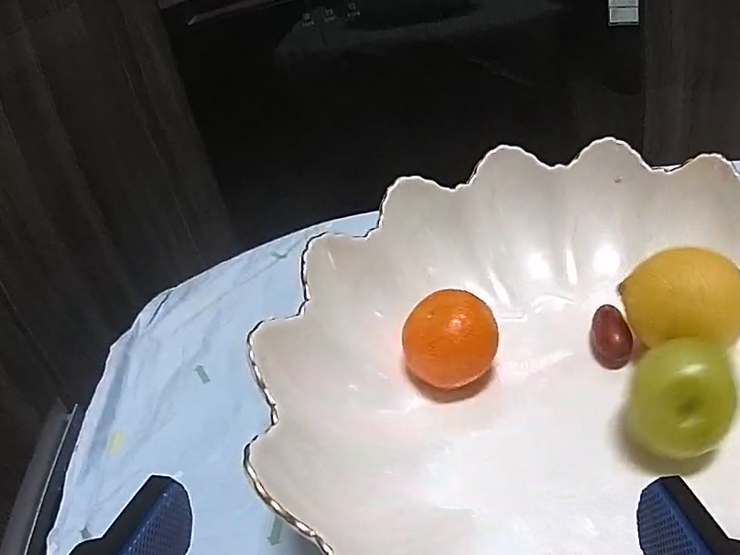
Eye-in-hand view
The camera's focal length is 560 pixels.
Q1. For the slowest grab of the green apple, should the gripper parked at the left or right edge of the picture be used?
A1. left

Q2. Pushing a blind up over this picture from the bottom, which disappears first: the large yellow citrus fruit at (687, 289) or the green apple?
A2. the green apple

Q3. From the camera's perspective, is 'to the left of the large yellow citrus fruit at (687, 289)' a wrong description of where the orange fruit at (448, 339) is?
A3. no

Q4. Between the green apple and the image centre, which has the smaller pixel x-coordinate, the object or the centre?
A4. the centre

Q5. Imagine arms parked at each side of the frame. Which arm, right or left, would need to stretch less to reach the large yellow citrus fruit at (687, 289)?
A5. right

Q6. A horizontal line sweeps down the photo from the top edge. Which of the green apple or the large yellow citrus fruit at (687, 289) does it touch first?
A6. the large yellow citrus fruit

